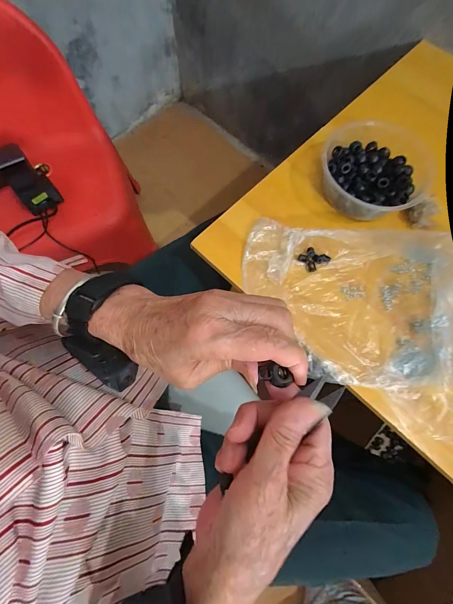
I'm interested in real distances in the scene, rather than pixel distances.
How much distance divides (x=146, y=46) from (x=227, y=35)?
0.31 metres

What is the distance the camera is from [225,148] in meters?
1.12

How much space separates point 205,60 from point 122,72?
0.905 feet

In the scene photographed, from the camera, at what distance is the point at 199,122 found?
45.12 inches

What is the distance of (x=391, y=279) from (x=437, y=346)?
0.10m

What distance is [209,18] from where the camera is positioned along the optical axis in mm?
959

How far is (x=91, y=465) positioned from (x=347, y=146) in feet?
1.60

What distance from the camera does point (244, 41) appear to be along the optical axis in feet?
2.75

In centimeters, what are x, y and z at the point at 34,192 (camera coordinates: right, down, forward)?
(-41.2, -23.4, 61.6)

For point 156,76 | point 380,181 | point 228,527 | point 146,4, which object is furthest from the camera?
point 156,76

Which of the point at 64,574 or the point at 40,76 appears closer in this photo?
the point at 64,574

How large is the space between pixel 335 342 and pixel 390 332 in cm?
7.2

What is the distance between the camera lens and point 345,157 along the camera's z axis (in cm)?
40.8

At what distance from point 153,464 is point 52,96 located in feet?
2.42

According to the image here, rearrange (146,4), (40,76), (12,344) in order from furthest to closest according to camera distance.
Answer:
1. (146,4)
2. (40,76)
3. (12,344)

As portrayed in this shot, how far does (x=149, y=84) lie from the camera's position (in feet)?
3.71

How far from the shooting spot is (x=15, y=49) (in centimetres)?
52.9

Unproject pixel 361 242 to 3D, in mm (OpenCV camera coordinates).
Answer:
(181, -80, 387)

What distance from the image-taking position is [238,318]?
0.18 m

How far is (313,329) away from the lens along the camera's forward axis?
0.36 m

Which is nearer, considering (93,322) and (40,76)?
(93,322)

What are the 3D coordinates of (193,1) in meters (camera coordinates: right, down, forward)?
(-0.105, -0.950, 0.909)

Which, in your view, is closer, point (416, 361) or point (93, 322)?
point (93, 322)
